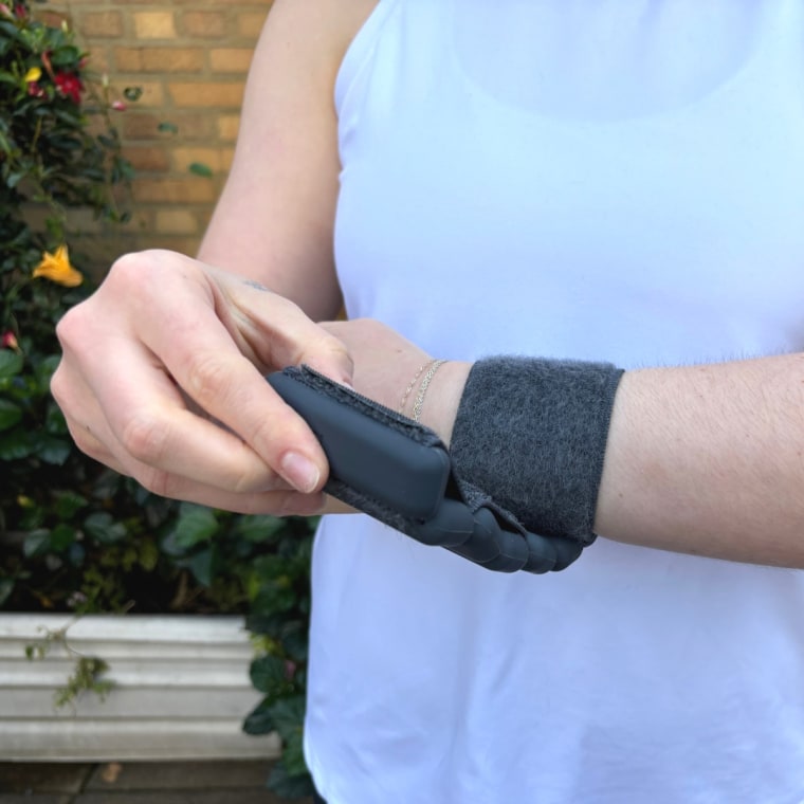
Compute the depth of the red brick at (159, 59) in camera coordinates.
Roughly 2.617 m from the viewpoint.
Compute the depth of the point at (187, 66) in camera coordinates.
Roughly 2.614 m from the viewpoint.
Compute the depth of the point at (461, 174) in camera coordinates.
Roughly 1.065 m from the viewpoint.
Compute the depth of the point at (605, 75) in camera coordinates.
Roughly 1.032 m from the viewpoint.
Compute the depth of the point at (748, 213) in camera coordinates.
Roughly 0.973 m from the viewpoint.
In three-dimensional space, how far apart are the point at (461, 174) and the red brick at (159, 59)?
They're about 1.776 m apart.
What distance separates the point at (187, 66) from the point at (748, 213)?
They're about 1.934 m apart.
